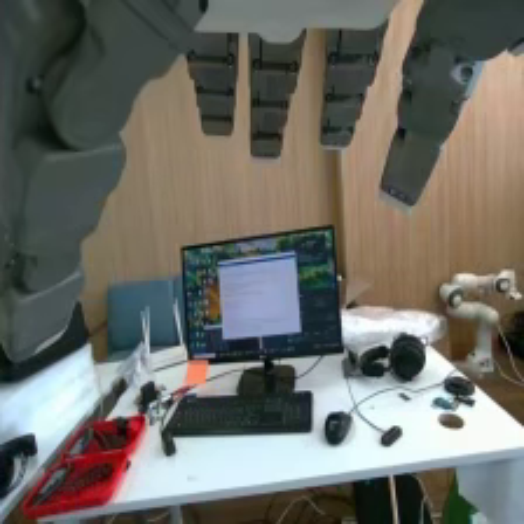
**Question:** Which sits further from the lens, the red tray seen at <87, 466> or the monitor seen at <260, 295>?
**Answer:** The monitor, by depth.

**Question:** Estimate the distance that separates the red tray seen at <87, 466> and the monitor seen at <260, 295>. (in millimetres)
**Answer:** Around 617 millimetres.

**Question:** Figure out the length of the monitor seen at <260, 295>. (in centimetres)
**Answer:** 53.1 centimetres.

